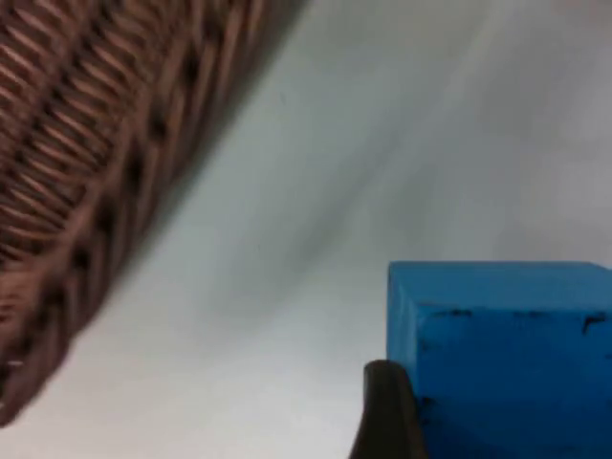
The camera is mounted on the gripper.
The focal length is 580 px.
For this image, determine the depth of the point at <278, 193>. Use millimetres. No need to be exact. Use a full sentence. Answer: From the lens, the point at <278, 193> is about 191 millimeters away.
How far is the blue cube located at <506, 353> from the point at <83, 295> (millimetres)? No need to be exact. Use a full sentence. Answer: The 3D distance between the blue cube located at <506, 353> and the point at <83, 295> comes to 91 millimeters.
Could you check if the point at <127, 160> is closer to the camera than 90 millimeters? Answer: No
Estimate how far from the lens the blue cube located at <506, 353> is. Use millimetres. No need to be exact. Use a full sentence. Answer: From where the picture was taken, the blue cube located at <506, 353> is about 98 millimeters away.
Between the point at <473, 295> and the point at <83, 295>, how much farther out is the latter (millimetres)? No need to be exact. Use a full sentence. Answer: The camera's distance to the point at <83, 295> is greater than its distance to the point at <473, 295> by 26 millimeters.
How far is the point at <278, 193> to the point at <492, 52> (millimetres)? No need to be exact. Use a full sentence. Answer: The distance of the point at <278, 193> from the point at <492, 52> is about 80 millimeters.
